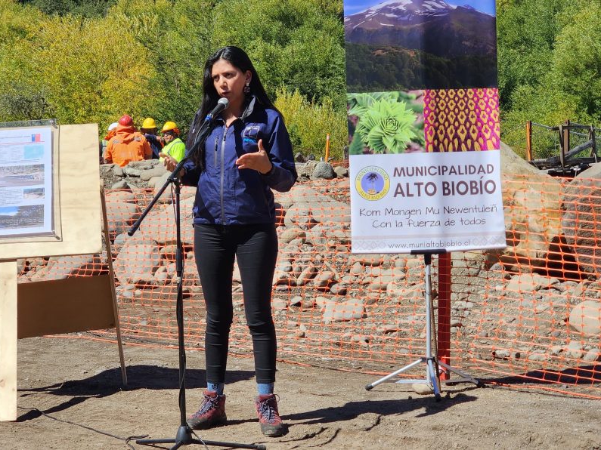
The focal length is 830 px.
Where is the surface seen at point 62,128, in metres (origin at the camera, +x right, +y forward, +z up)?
(-1.53, 5.34, 0.62)

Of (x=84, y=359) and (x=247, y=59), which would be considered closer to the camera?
(x=247, y=59)

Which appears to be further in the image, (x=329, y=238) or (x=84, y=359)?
(x=329, y=238)

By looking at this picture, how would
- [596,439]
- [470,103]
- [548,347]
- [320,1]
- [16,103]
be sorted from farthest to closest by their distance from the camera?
[320,1] → [16,103] → [548,347] → [470,103] → [596,439]

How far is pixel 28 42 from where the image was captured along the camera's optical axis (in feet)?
186

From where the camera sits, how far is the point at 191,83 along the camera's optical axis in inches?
1428

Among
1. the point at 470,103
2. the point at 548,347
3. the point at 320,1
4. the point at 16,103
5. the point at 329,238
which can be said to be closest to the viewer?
the point at 470,103

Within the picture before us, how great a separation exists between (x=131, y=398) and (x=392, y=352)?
238 cm

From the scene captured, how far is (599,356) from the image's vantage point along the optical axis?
623cm

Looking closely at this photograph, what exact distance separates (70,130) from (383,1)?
2130mm

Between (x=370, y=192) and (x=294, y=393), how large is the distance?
1411mm

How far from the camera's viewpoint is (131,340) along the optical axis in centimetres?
755

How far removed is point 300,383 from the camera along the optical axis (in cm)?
570

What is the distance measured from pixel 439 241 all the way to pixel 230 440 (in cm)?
174

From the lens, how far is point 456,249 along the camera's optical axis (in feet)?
16.5

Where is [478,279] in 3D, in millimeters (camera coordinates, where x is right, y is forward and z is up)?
(1939, 9045, -596)

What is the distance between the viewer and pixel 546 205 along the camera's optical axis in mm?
8844

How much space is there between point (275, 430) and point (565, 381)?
7.69 feet

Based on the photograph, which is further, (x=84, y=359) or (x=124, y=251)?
(x=124, y=251)

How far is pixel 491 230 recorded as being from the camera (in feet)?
16.7

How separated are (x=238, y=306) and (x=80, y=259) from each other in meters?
2.24

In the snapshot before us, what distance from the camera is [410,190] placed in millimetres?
5065

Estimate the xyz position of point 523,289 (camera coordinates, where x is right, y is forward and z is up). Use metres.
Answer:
(2.22, 8.28, -0.64)
